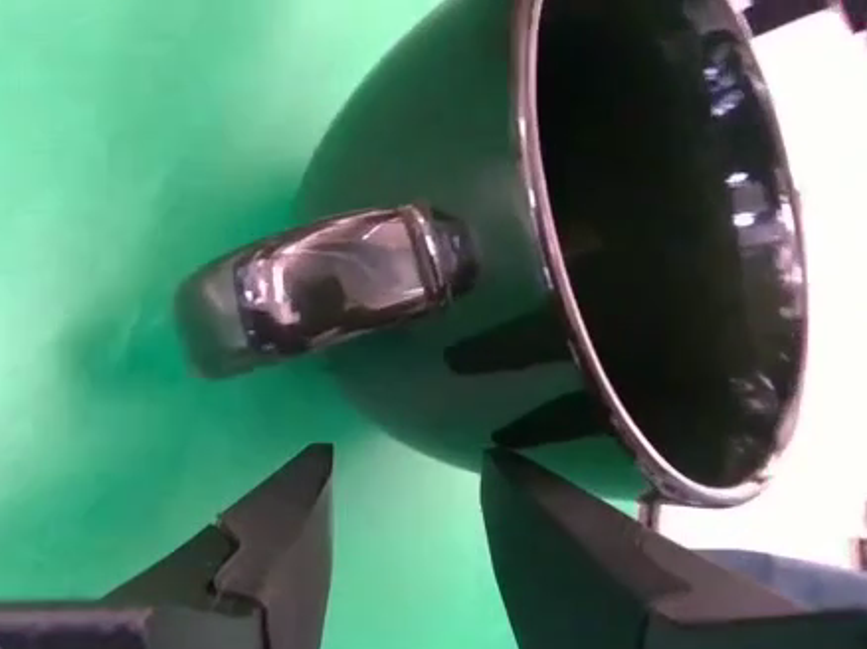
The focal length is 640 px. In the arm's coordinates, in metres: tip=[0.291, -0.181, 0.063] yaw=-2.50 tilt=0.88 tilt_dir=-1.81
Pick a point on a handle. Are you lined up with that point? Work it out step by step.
Handle: at (345, 276)
Where the gripper would land if it went straight down: (212, 471)
Error right in the image ≈ -0.023 m (measured in the arm's xy plane; from this camera angle, the point appears right of the landing spot)
Error up in the image ≈ 0.027 m
Image right, in the arm's axes = (cos(yaw), sin(yaw)) = (cos(-2.50), sin(-2.50)) = (-0.801, -0.598)
Image up, in the arm's axes = (-sin(yaw), cos(yaw)) = (0.598, -0.801)
Move = error right * image right + error up * image up = -0.023 * (-0.801, -0.598) + 0.027 * (0.598, -0.801) = (0.035, -0.008) m
New position = tip + move = (0.291, -0.181) + (0.035, -0.008) = (0.326, -0.189) m
Distance to move = sqrt(0.035^2 + (-0.008)^2) = 0.036 m
Lined up (within 0.02 m)? 0.036 >= 0.02, so no
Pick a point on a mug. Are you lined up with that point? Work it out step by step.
Mug: at (535, 278)
Where the gripper would land if it went straight down: (212, 471)
Error right in the image ≈ -0.006 m (measured in the arm's xy plane; from this camera angle, the point appears right of the landing spot)
Error up in the image ≈ 0.026 m
Image right, in the arm's axes = (cos(yaw), sin(yaw)) = (cos(-2.50), sin(-2.50)) = (-0.801, -0.598)
Image up, in the arm's axes = (-sin(yaw), cos(yaw)) = (0.598, -0.801)
Move = error right * image right + error up * image up = -0.006 * (-0.801, -0.598) + 0.026 * (0.598, -0.801) = (0.020, -0.017) m
New position = tip + move = (0.291, -0.181) + (0.020, -0.017) = (0.311, -0.198) m
Distance to move = sqrt(0.020^2 + (-0.017)^2) = 0.026 m
Lined up (within 0.02 m)? 0.026 >= 0.02, so no
